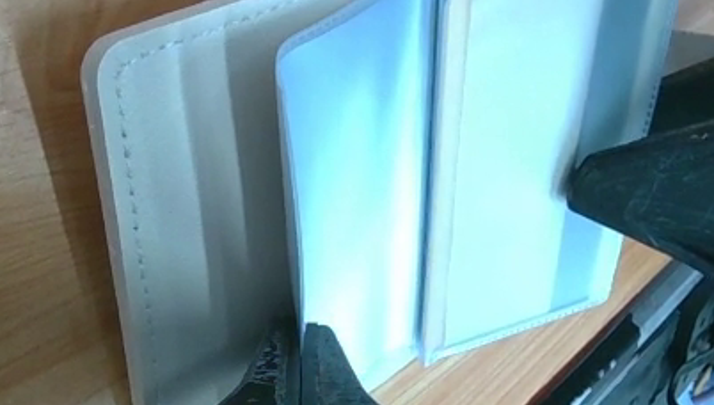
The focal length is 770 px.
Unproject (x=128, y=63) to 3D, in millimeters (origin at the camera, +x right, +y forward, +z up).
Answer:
(-31, 103, 19)

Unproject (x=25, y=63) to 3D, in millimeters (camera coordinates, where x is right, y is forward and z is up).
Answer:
(-42, 95, 18)

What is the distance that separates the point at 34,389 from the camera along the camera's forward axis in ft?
0.369

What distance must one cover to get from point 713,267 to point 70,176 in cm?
13.3

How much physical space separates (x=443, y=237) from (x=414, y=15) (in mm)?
48

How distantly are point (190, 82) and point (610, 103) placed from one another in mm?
98

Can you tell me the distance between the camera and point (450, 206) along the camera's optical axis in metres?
0.164

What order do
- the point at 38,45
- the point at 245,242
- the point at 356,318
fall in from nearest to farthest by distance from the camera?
the point at 38,45
the point at 245,242
the point at 356,318

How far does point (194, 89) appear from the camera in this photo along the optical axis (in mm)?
113

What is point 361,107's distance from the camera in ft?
0.455

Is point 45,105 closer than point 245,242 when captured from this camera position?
Yes

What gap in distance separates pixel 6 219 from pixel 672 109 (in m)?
0.154

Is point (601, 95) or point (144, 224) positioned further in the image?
point (601, 95)

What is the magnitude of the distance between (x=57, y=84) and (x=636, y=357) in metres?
0.336

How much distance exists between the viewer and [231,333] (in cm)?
13.8

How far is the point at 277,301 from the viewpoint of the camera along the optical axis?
144 millimetres

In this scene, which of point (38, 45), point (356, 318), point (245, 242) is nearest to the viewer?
point (38, 45)

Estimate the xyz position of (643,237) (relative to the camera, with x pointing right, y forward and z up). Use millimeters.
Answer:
(63, 172, -8)

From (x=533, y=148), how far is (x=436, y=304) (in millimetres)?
41

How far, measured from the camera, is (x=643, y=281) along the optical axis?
33.3 cm

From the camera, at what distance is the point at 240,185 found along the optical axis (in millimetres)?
127

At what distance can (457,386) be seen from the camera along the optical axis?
228 millimetres

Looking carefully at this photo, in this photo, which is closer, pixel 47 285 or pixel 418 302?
pixel 47 285
